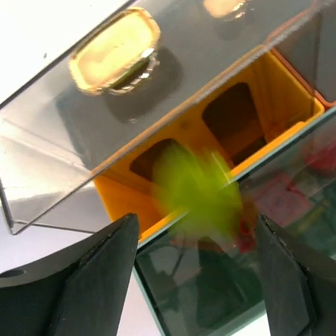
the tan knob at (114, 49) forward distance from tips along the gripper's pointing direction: 0.031 m
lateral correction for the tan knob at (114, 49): left
